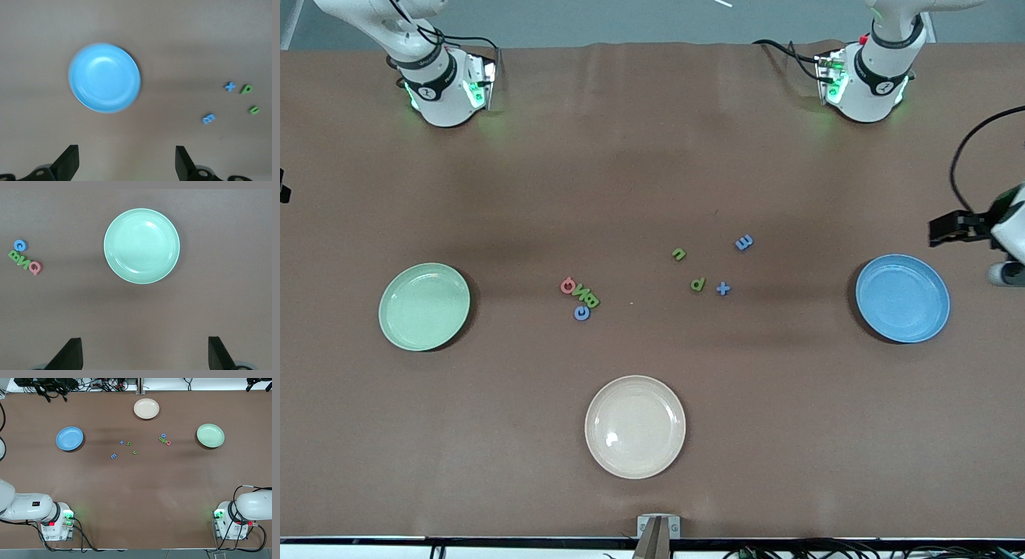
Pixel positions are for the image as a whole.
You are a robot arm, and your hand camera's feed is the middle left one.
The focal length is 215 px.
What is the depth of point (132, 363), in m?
0.65
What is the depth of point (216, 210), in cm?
56.2
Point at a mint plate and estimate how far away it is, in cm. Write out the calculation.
Position in the image: (141, 246)
Edge pixels: (103, 246), (180, 246)
Size in the image = 180 - 103 = 77 px
Real size ≈ 19.9 cm
Depth = focal length · real size / size in the image = 215 · 19.9 / 77 = 55.6 cm
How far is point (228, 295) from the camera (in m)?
0.60
